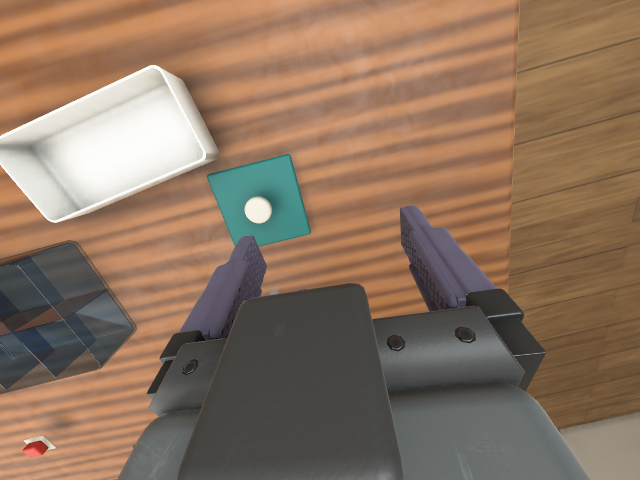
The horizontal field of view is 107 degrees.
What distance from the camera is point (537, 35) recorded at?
919 millimetres

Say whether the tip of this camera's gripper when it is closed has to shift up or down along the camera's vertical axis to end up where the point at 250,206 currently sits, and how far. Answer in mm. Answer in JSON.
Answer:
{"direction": "up", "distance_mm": 44}

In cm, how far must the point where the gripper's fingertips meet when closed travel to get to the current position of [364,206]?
21.4

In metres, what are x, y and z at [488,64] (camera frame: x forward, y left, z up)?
(0.299, -0.214, 0.223)

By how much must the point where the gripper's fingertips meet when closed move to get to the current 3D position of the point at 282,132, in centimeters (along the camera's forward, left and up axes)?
(15.6, 5.5, 14.3)

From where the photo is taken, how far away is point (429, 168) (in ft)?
1.12

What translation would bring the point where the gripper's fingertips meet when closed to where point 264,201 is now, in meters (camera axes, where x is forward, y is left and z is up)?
(0.153, 0.079, 0.050)

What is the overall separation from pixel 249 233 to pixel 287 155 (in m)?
0.13

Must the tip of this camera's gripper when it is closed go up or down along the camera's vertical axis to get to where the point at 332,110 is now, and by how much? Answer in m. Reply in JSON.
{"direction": "up", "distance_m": 0.169}

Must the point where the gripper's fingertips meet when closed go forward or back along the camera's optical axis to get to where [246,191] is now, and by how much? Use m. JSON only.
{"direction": "forward", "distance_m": 0.174}

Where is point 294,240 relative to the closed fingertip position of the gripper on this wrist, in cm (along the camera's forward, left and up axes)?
(21.3, 4.5, -0.1)

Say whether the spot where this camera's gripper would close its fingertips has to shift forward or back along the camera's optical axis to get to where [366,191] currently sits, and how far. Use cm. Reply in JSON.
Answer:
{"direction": "forward", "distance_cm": 19.1}

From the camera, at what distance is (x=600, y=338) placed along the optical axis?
1.53 metres

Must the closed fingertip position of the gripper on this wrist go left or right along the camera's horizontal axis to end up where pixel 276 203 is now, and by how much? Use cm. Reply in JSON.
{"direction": "left", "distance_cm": 6.8}

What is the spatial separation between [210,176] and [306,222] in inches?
5.77

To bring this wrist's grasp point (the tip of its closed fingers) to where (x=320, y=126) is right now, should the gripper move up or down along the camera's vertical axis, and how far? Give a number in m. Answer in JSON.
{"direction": "up", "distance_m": 0.151}

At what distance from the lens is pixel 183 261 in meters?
0.37

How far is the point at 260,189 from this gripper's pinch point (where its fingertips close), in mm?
208

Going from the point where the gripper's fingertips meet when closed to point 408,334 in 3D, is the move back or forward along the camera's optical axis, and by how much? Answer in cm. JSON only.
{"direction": "back", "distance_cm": 9.3}
